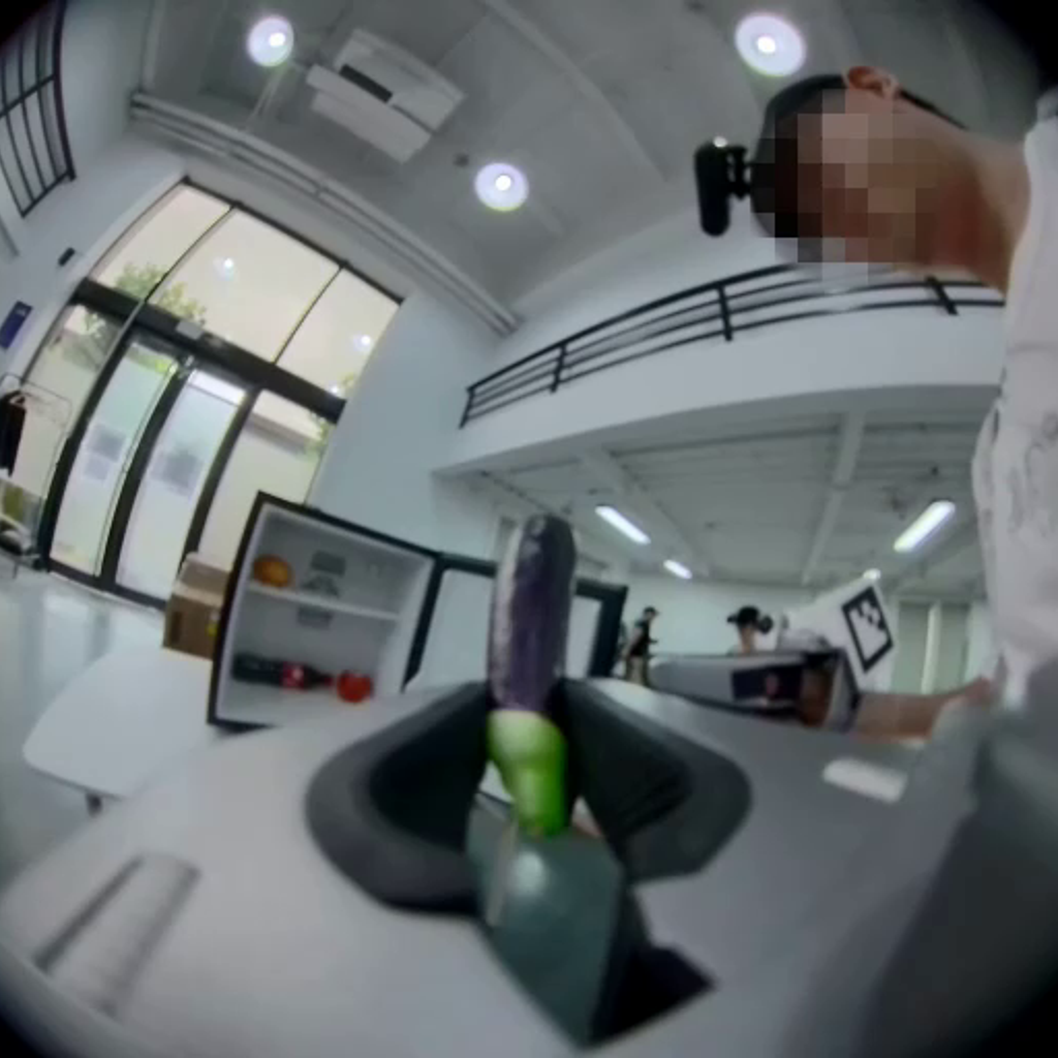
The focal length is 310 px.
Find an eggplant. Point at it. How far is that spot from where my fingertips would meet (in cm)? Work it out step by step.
Where the fingertips would meet: at (542, 672), depth ≈ 11.0 cm
Eggplant: at (521, 732), depth ≈ 9.1 cm
Ahead = object depth − fingertip depth = 9.1 − 11.0 = -1.9 cm
Right of the fingertips ≈ -0.8 cm
Down from the fingertips ≈ 1.3 cm
Straight-line distance = √(ahead² + right² + down²) = √((-1.9)² + (-0.8)² + 1.3²) = 2.4 cm
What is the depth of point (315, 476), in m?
2.933
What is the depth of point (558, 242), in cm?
305.9
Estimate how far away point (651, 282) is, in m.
2.415
